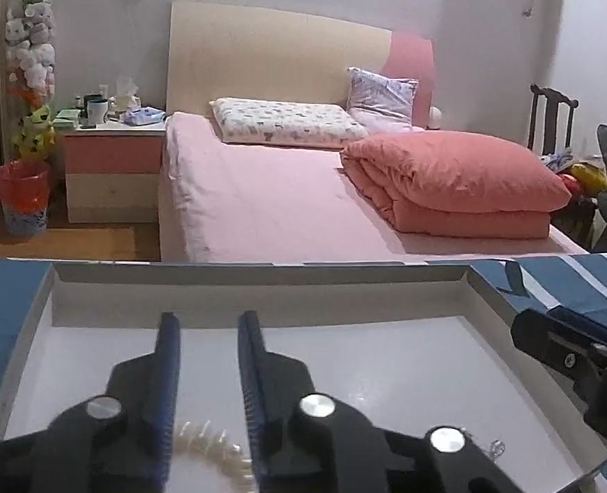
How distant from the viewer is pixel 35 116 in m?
1.565

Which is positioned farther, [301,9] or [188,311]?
[301,9]

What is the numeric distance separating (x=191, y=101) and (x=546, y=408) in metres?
1.988

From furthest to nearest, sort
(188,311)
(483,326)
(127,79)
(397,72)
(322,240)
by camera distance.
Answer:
(397,72), (127,79), (322,240), (483,326), (188,311)

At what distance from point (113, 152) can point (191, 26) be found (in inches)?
28.28

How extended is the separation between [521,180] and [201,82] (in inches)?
58.15

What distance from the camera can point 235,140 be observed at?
5.465 ft

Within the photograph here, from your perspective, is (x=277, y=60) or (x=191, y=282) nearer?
(x=191, y=282)

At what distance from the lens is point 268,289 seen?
29.3 centimetres

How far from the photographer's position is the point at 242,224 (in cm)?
109.9

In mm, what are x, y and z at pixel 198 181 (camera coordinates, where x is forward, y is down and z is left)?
(1282, -200, 322)

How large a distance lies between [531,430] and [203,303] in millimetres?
238

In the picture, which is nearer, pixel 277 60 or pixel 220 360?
pixel 220 360

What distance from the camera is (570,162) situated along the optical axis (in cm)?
211.1

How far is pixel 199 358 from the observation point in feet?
0.807

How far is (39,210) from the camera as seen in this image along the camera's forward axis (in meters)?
1.583

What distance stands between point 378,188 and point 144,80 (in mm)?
1278

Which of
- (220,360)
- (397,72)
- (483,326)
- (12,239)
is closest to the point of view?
(220,360)

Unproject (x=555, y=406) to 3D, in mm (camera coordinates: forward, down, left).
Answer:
(243, 108, -179)

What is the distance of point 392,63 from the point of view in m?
2.167

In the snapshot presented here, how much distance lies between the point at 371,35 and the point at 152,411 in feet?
7.662

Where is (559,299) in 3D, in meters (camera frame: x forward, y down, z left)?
(0.395, 0.058, -0.276)

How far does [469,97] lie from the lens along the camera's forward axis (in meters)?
2.518
